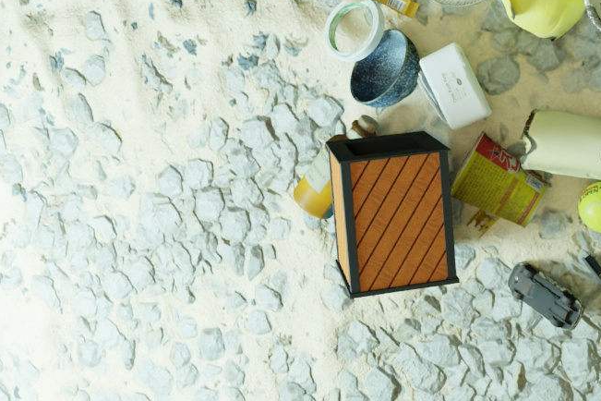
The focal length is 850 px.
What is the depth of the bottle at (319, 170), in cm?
120.2
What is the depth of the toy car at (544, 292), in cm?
113.5
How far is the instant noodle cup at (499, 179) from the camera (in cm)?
112.2
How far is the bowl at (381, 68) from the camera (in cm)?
116.7
